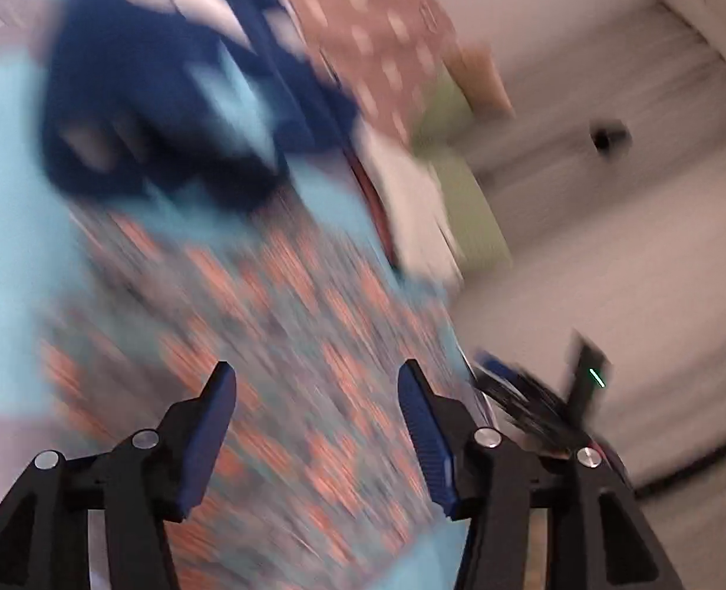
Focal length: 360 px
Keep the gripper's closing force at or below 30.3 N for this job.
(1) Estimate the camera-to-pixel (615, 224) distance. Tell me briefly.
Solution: Pixel (615, 224) appears at a camera distance of 1189 mm.
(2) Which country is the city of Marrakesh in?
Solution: Marrakesh is in Morocco.
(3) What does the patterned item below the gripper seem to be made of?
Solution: Fabric
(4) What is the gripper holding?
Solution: Nothing; it's open
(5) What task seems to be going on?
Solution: Probably handling or sorting clothes
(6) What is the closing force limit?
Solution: 30.3 N
